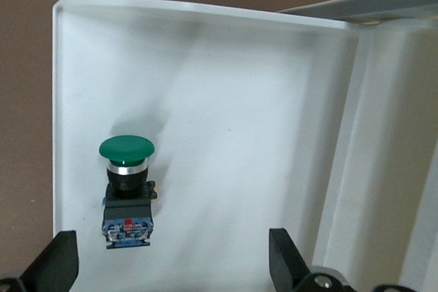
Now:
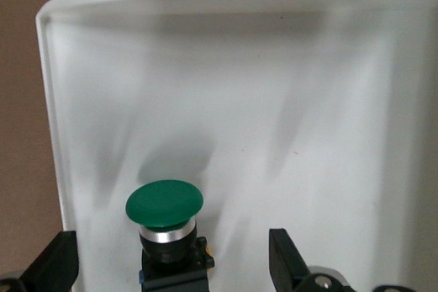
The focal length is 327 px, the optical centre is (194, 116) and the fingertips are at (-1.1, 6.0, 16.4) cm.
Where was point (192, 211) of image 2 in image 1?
[146, 154]
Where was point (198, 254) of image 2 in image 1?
[147, 190]
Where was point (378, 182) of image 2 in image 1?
[290, 161]
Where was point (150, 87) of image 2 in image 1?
[129, 67]
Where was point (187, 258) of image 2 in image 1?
[138, 190]
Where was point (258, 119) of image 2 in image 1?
[205, 101]
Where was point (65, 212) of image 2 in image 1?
[55, 147]
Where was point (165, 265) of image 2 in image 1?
[121, 191]
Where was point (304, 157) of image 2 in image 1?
[236, 134]
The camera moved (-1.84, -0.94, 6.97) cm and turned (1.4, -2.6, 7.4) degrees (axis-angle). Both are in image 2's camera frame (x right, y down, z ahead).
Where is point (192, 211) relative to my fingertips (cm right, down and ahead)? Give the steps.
In image 1: (146, 154)
Lens distortion: small
With the camera's turn undone = (146, 154) rotated by (-1.4, 2.6, -7.4) degrees = (167, 167)
Parallax in y = 167 − 211 = -44 px
Pixels from centre = 167 − 116 = 51 px
Depth = (focal length × move down − pixels from centre × move ahead) ÷ parallax = (327 × (-0.94) − 51 × 6.97) ÷ (-44) = (-307.38 − 355.47) ÷ (-44) = -662.85 ÷ (-44) = 15.1 cm
Right of the camera = (x − centre x) × depth ÷ focal length = (192 − 194) × 15.1 ÷ 327 = -0.1 cm
Down from the camera = (y − centre y) × depth ÷ focal length = (211 − 116) × 15.1 ÷ 327 = 4.4 cm
Offset = (right, down, depth) − fingertips = (-0.1, 4.4, 15.1) − (-1.1, 6.0, 16.4) = (1.0, -1.6, -1.3) cm
Between the fingers? maybe
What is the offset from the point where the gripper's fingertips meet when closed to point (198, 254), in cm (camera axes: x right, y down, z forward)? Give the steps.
In image 1: (147, 190)
Lens distortion: small
With the camera's turn undone = (147, 190) rotated by (-1.4, 2.6, -7.4) degrees = (172, 203)
Parallax in y = 203 − 254 = -51 px
Pixels from centre = 203 − 116 = 87 px
Depth = (focal length × move down − pixels from centre × move ahead) ÷ parallax = (327 × (-0.94) − 87 × 6.97) ÷ (-51) = (-307.38 − 606.39) ÷ (-51) = -913.77 ÷ (-51) = 17.9 cm
Right of the camera = (x − centre x) × depth ÷ focal length = (198 − 194) × 17.9 ÷ 327 = 0.2 cm
Down from the camera = (y − centre y) × depth ÷ focal length = (254 − 116) × 17.9 ÷ 327 = 7.6 cm
Offset = (right, down, depth) − fingertips = (0.2, 7.6, 17.9) − (-1.1, 6.0, 16.4) = (1.3, 1.6, 1.5) cm
Between the fingers? maybe
